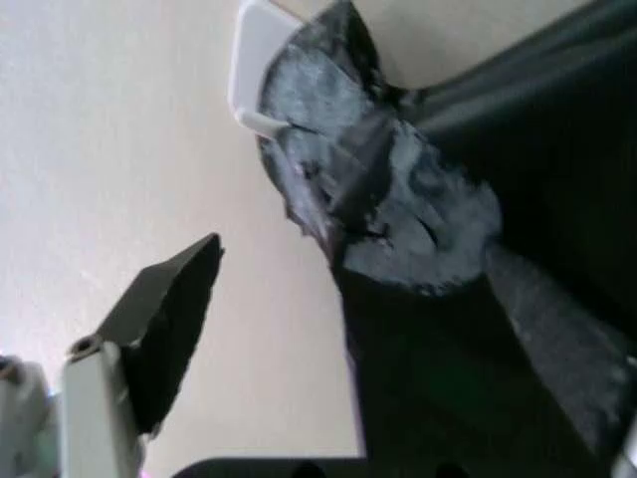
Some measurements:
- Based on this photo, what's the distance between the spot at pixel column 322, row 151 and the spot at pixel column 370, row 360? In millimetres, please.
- Approximately 83 millimetres.
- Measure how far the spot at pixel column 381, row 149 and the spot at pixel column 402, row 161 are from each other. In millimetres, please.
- Approximately 8 millimetres.
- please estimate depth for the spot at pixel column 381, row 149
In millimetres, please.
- Approximately 117 millimetres.
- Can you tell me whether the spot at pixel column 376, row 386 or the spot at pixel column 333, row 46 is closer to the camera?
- The spot at pixel column 333, row 46.
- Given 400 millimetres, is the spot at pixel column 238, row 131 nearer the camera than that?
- Yes.
